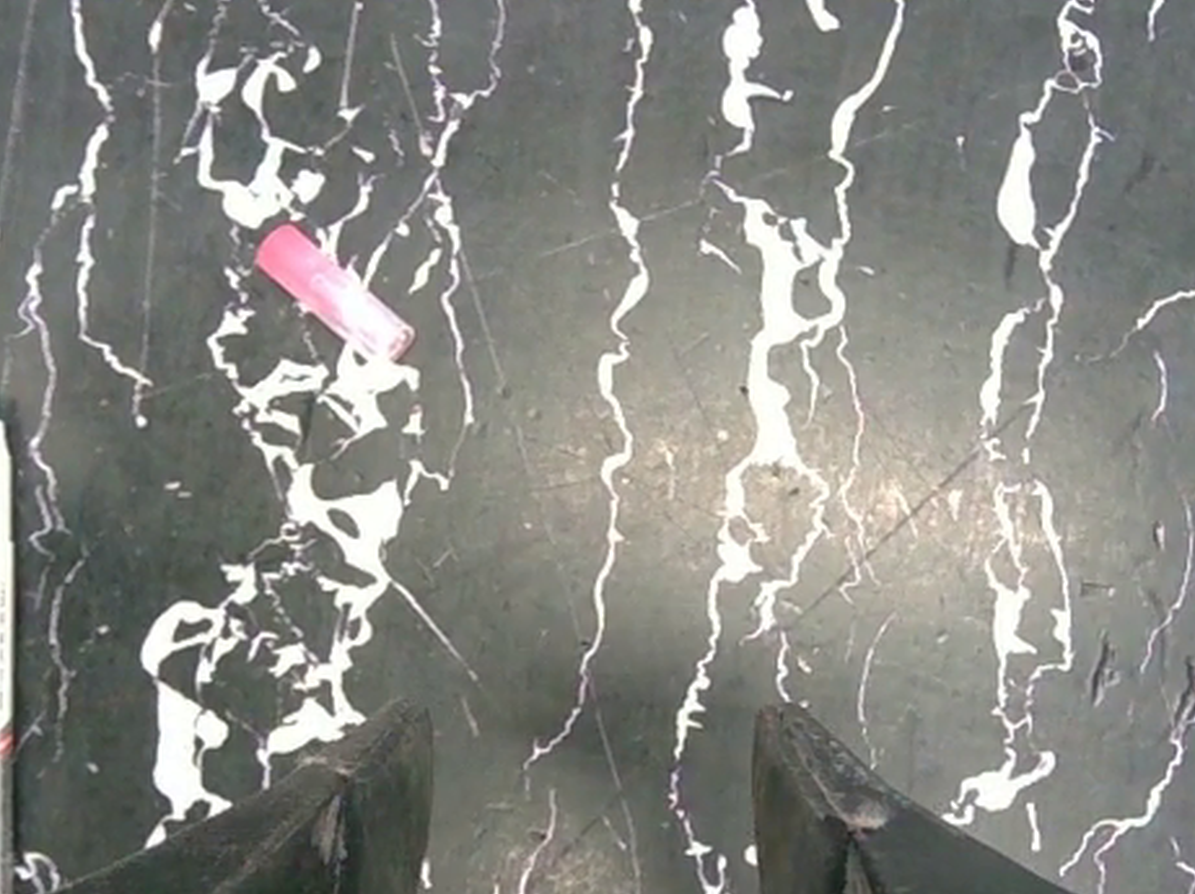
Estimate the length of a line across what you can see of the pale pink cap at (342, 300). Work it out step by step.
Real span: about 4.0 cm
Edges: (266, 238), (402, 350)
Span in the image = sqrt((402 - 266)^2 + (350 - 238)^2) = 176 px
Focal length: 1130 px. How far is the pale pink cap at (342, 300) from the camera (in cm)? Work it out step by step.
Depth = focal length * real span / span in the image = 1130 * 4.0 / 176 = 25.7 cm
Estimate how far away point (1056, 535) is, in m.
0.262
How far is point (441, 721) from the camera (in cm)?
26.8
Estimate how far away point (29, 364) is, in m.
0.272
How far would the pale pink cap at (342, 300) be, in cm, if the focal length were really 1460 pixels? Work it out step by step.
Depth = focal length * real span / span in the image = 1460 * 4.0 / 176 = 33.2 cm
